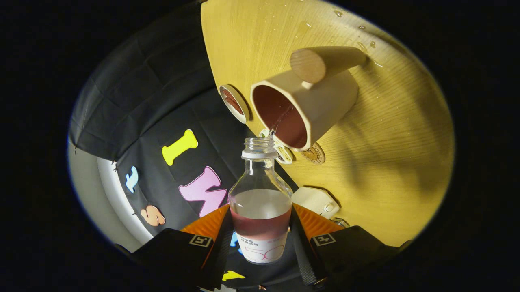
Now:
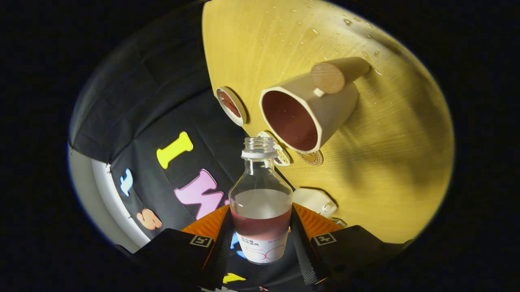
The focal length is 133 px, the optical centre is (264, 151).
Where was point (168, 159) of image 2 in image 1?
[173, 157]
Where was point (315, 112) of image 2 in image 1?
[301, 106]
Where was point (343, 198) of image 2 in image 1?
[346, 198]
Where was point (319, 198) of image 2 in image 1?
[321, 197]
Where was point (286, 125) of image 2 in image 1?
[280, 122]
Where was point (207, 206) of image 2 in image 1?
[211, 203]
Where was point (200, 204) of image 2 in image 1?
[203, 201]
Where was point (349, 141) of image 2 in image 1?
[352, 139]
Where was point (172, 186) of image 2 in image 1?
[177, 183]
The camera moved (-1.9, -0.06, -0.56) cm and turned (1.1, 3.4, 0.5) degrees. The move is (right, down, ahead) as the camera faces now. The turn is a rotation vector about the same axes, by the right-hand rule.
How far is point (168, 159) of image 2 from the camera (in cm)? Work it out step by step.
Match in image 1: (173, 157)
Lens distortion: too large to triangulate
Depth by eye ≈ 71.3 cm
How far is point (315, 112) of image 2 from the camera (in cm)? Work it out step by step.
Match in image 1: (301, 106)
Lens distortion: too large to triangulate
Depth by eye ≈ 9.7 cm
